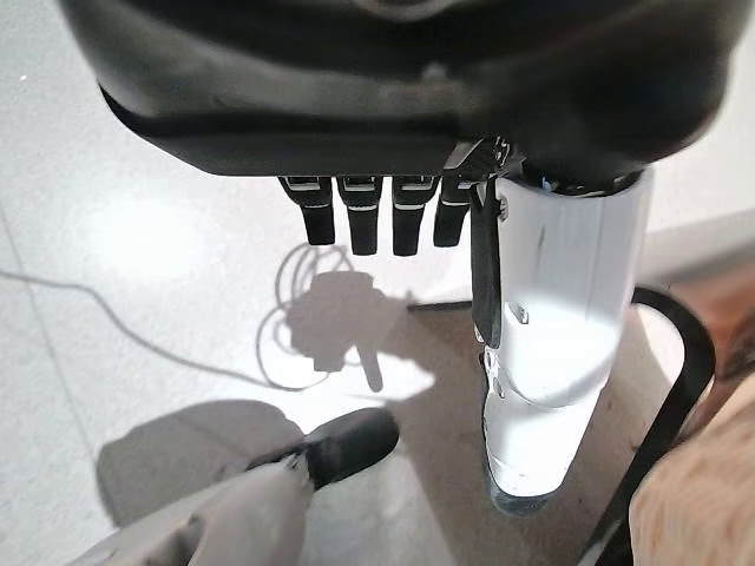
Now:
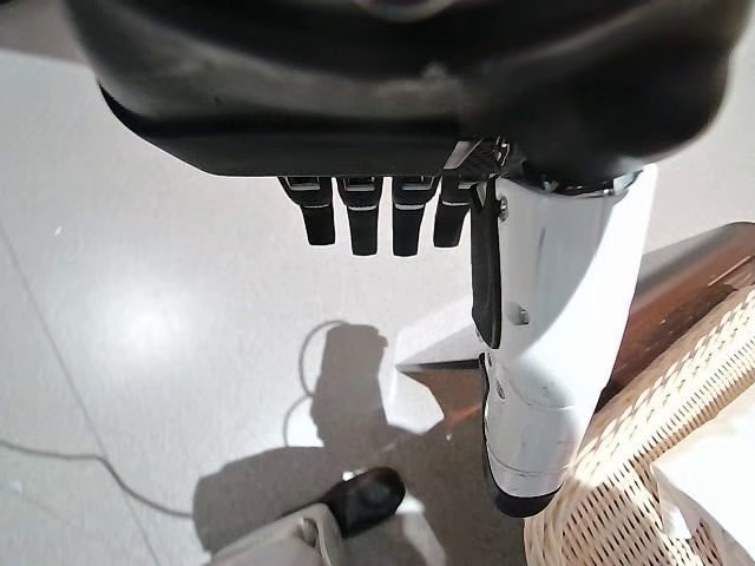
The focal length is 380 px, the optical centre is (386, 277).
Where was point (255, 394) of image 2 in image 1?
[234, 309]
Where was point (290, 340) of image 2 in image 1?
[283, 253]
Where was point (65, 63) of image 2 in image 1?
out of view
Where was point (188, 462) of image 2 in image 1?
[146, 375]
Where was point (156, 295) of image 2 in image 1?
[125, 174]
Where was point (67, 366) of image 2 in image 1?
[9, 242]
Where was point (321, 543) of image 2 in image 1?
[293, 486]
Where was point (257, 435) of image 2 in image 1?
[232, 356]
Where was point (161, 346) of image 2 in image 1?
[125, 235]
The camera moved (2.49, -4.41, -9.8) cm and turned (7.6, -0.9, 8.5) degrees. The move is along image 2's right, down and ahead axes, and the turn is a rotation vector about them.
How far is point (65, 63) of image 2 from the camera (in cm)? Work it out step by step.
In image 1: out of view, so can't triangulate
Depth by eye ≈ 73.6 cm
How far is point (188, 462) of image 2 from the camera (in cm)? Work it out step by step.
In image 1: (146, 375)
Lens distortion: small
Corrected for the turn = (146, 375) rotated by (-7.6, 0.9, -8.5) degrees = (164, 466)
Shift in x = 164 - 188 = -24 px
Pixels from centre = 164 - 386 = -222 px
Depth = (focal length · move right - pixels from centre · move ahead) / shift = (380 · 2.49 - (-222) · (-9.8)) / (-24) = (946.2 - 2175.6) / (-24) = -1229.4 / (-24) = 51.2 cm
